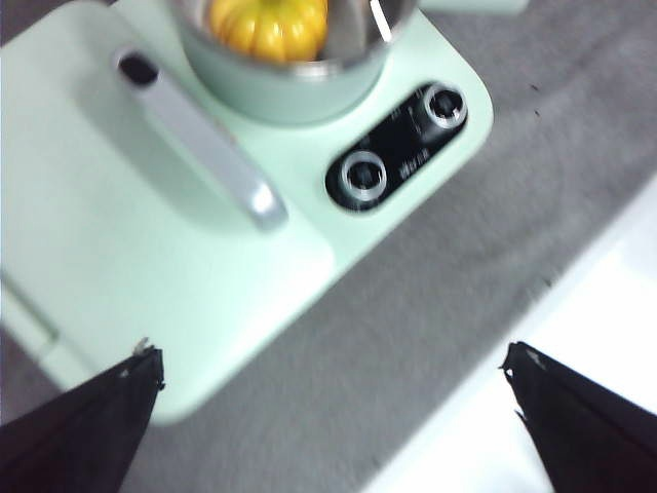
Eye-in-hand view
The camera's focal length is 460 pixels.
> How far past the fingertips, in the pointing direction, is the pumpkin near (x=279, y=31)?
Along the tool axis, the pumpkin near (x=279, y=31) sits beyond the tool tip by 22.5 cm.
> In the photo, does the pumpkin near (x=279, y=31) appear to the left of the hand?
yes
